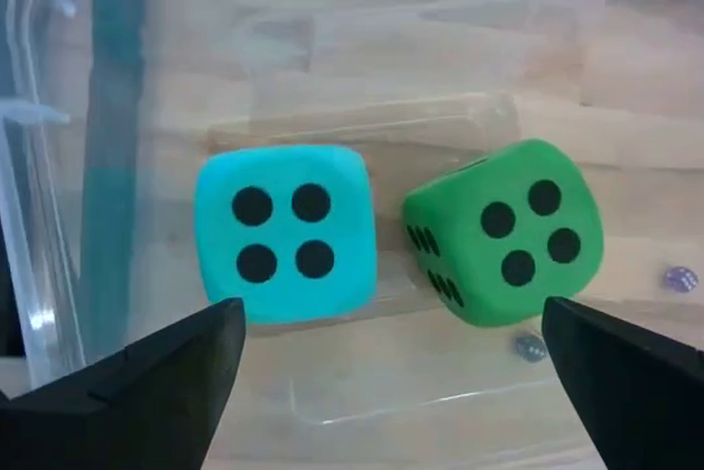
### distance left right from fingers to the green die located at (501, 219) in meters?
Right: 0.06 meters.

### What is the current distance between the fingertips and the tiny purple die located at (681, 280) in meters?
Around 0.29 meters.

### Compute the depth of the green die located at (501, 219) in camera coordinates. [meters]
Around 0.20 meters.

